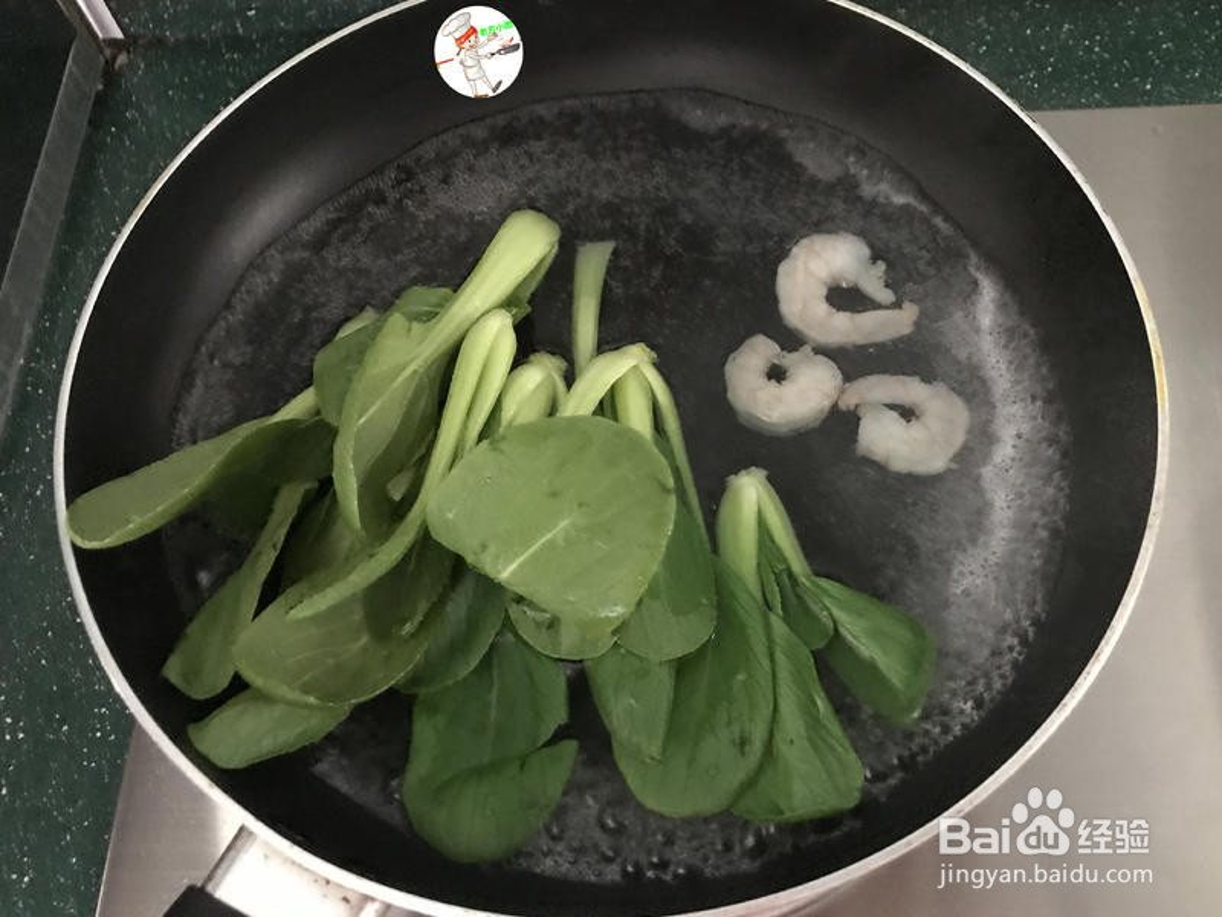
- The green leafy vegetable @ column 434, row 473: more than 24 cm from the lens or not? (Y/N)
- Y
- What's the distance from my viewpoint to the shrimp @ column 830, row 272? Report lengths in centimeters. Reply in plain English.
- The shrimp @ column 830, row 272 is at a depth of 44.5 cm.
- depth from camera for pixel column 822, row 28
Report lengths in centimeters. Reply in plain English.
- The range from the camera to pixel column 822, row 28 is 45.3 cm.
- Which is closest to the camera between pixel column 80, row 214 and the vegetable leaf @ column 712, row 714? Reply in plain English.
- The nearer to the camera, of pixel column 80, row 214 and the vegetable leaf @ column 712, row 714, is the vegetable leaf @ column 712, row 714.
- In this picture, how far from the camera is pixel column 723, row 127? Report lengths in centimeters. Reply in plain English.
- Pixel column 723, row 127 has a depth from the camera of 46.8 cm.
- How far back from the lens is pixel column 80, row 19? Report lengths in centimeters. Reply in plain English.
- Looking through the camera, pixel column 80, row 19 is about 49.7 cm away.
